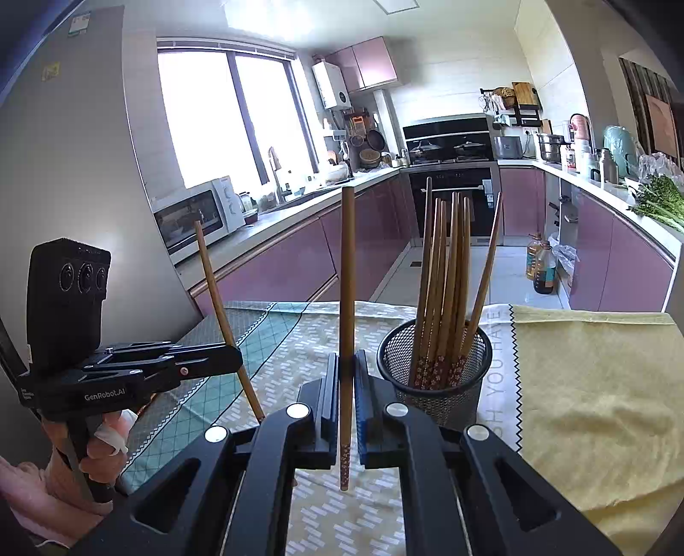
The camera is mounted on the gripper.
How far is point (223,393) located from point (313,148)? Measure in m. Tell me briefly.

Estimated: 2.43 meters.

Depth estimate for point (505,181), please. Measure in m. Tell me briefly.

Looks like 1.76 meters.

Does the gap between the lens and point (485,199) exceed 1 meter?

Yes.

Distance of point (340,91) from the lens? Measure in m. Answer in a sentence.

The depth is 2.01 meters.

For this image, determine the depth of point (276,395). Measure in m. Tell me briefly.

Maybe 0.31 meters.

Tell me the distance from the viewpoint to point (223,393). Measure in m. Answer in a sentence.

It's roughly 0.33 meters from the lens.

How far is point (279,291) from where the picture was taken? Measure in m. Answer in a sentence.

That's 0.99 meters.

Quick check: how far is point (279,291) from point (340,91)? Measure in m. Tell me briefly.

Straight line: 2.25 meters.

